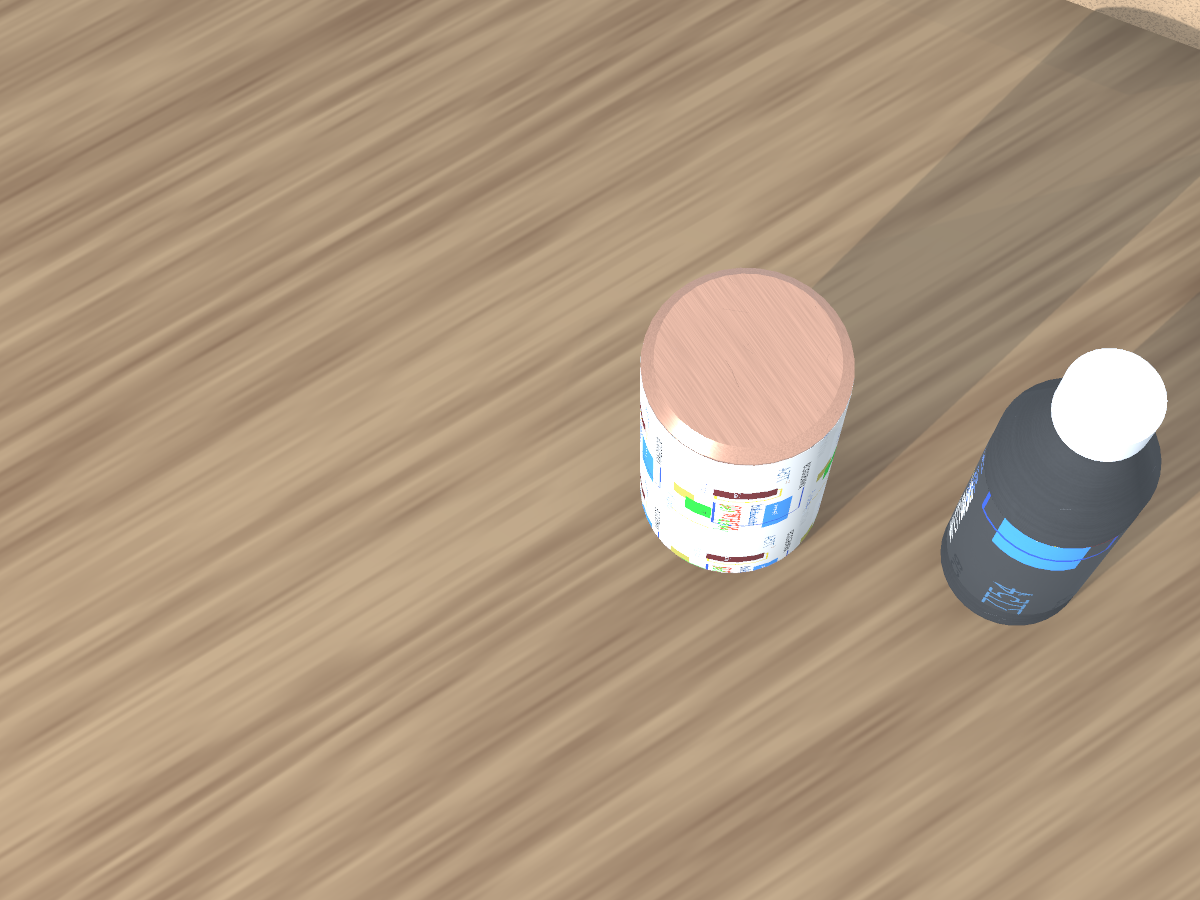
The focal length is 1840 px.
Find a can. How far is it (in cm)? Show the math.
Position in the image: (740, 416)
Opposite edges: (640, 420), (843, 420)
Span in the image = 843 - 640 = 203 px
True span ≈ 6.4 cm
Depth = focal length · true span / span in the image = 1840 · 6.4 / 203 = 58.0 cm
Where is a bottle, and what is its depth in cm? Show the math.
Position in the image: (1056, 488)
Opposite edges: (992, 434), (1121, 534)
Span in the image = √((1121 - 992)² + (534 - 434)²) = 163 px
True span ≈ 4.9 cm
Depth = focal length · true span / span in the image = 1840 · 4.9 / 163 = 55.3 cm
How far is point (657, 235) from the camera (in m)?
0.716
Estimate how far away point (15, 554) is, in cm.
67.6
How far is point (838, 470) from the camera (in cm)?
68.1
